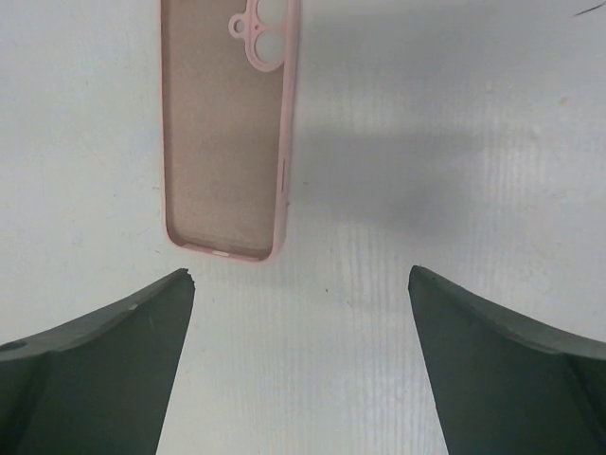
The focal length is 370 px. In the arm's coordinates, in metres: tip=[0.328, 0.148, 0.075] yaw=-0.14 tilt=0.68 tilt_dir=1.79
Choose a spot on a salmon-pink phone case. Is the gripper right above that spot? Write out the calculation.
Salmon-pink phone case: at (228, 97)
Going straight down, the gripper lands at: (334, 224)
Gap right in the image ≈ -0.066 m
Gap up in the image ≈ 0.073 m
Image right, in the arm's axes = (cos(yaw), sin(yaw)) = (cos(-0.14), sin(-0.14)) = (0.990, -0.140)
Image up, in the arm's axes = (-sin(yaw), cos(yaw)) = (0.140, 0.990)
Move = gap right × image right + gap up × image up = -0.066 × (0.990, -0.140) + 0.073 × (0.140, 0.990) = (-0.055, 0.082) m
Goal = tip + move = (0.328, 0.148) + (-0.055, 0.082) = (0.273, 0.230) m
Length of the move = √((-0.055)² + 0.082²) = 0.099 m
Lined up (within 0.02 m)? 0.099 ≥ 0.02, so no
